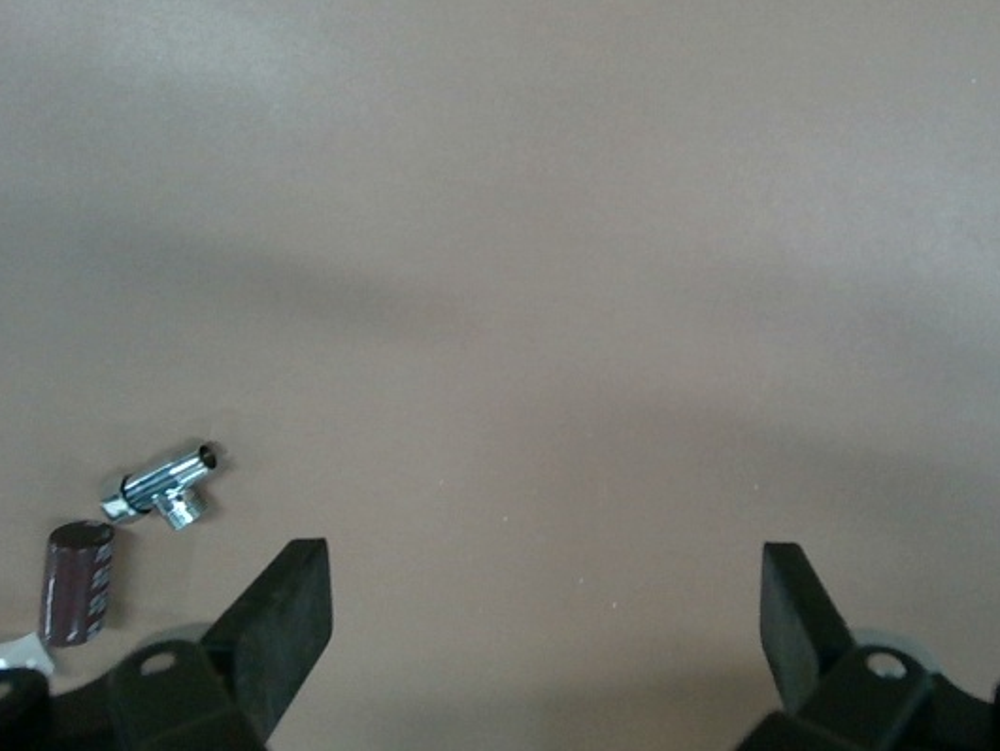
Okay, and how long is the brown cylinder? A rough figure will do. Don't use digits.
Seven centimetres.
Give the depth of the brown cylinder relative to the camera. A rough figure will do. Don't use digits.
Thirty-nine centimetres.
